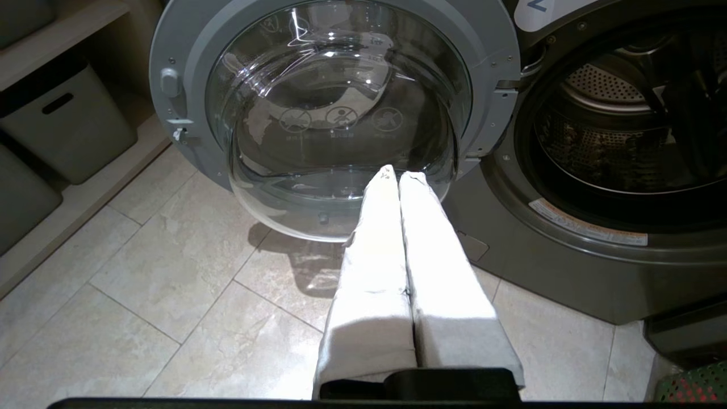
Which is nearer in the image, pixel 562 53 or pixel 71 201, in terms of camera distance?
pixel 562 53

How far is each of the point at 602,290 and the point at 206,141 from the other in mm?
971

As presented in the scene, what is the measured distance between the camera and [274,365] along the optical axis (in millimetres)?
942

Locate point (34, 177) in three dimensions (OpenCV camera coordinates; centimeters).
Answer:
(-89.1, -8.0, 100.2)

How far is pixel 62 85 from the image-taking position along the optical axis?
932mm

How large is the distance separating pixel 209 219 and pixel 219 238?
76 millimetres

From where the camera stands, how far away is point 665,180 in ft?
2.421

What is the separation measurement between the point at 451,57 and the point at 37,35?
954 mm

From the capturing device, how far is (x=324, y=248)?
3.576ft

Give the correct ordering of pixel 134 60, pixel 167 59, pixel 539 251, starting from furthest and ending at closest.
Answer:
pixel 134 60, pixel 539 251, pixel 167 59

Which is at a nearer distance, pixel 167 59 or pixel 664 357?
pixel 167 59

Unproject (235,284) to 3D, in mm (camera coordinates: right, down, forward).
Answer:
(-358, 218, 1043)

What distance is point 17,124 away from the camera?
903mm

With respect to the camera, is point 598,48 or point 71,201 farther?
point 71,201

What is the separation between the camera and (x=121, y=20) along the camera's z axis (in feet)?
3.132

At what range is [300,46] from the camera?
0.418m

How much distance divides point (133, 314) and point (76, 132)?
20.94 inches

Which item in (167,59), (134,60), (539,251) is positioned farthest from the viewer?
(134,60)

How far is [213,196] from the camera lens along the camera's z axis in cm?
117.8

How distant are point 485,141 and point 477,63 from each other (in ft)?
0.523

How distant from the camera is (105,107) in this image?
1.058m

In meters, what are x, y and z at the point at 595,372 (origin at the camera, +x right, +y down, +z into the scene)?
(0.592, 0.422, 0.934)

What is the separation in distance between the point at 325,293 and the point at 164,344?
435 mm
